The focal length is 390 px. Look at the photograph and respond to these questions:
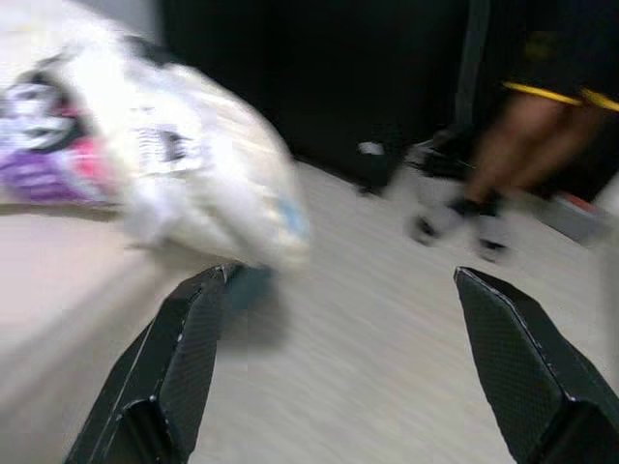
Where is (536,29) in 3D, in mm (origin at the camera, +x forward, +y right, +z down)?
(947, 548, -481)

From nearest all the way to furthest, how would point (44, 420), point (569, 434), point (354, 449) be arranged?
point (569, 434) → point (44, 420) → point (354, 449)

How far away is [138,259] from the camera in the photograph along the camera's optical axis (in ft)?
1.611

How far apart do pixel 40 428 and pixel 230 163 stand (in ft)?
1.197

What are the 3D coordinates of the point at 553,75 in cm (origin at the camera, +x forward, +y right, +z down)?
(88.1, 54.9, -34.3)

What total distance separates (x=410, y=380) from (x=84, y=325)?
28.94 inches

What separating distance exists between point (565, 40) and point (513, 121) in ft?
0.625

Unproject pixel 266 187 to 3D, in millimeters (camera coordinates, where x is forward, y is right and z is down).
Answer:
(506, -56, -53)

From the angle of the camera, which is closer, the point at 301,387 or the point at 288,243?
the point at 288,243

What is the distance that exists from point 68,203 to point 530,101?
953 mm

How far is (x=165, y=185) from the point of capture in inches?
17.82

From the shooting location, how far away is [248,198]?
498mm

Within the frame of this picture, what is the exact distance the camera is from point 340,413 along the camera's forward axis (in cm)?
85.3

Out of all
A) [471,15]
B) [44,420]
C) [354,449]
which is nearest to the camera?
[44,420]

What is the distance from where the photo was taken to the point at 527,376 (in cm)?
7.7

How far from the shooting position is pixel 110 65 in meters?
0.497

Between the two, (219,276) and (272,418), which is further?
(272,418)

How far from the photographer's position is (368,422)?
84.8 cm

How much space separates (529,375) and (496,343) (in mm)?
13

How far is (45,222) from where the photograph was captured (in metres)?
0.499

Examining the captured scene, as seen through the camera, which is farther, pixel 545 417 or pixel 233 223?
pixel 233 223

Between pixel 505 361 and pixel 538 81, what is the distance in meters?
1.010

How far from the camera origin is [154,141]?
1.497 feet
